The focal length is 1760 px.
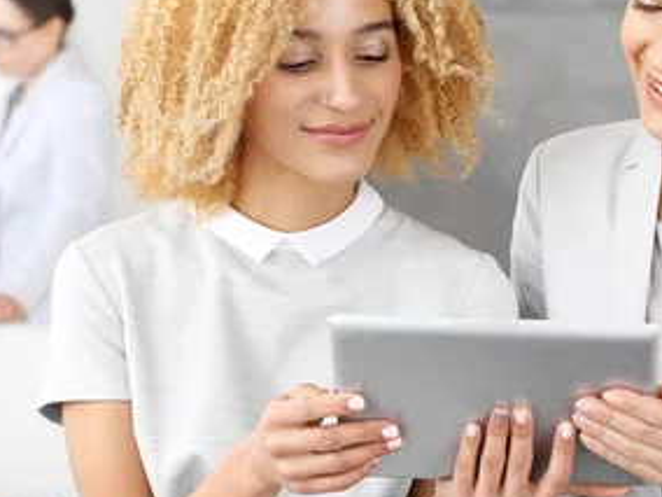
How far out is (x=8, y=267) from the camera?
477 cm

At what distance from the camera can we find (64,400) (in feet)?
5.42

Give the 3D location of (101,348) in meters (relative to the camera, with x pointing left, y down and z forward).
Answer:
(0.22, 0.09, 1.66)

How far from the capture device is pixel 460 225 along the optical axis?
166 inches

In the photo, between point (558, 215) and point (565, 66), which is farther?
point (565, 66)

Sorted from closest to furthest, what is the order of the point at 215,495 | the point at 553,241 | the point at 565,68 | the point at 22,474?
the point at 215,495
the point at 553,241
the point at 22,474
the point at 565,68

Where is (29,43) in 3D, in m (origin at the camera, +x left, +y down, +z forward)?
(0.82, -0.56, 4.77)

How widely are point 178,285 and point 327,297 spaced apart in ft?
0.47

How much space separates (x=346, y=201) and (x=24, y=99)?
3.12 meters

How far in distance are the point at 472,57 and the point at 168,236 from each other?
36cm

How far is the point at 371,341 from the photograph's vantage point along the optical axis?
1.45 meters

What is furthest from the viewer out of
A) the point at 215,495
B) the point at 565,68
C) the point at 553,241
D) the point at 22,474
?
the point at 565,68

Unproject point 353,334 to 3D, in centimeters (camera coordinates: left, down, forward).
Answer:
(-2, 7, 145)

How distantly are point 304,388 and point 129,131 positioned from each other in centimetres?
41

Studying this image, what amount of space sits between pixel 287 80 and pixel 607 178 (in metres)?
0.37

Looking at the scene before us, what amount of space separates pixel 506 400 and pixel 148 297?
0.39 metres

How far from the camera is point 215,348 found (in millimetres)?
1664

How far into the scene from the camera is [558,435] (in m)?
1.50

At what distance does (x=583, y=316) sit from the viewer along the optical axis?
1.75 meters

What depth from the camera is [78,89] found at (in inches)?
185

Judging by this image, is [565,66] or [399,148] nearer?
[399,148]

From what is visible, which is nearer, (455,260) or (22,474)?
(455,260)

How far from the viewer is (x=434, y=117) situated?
1.80 meters
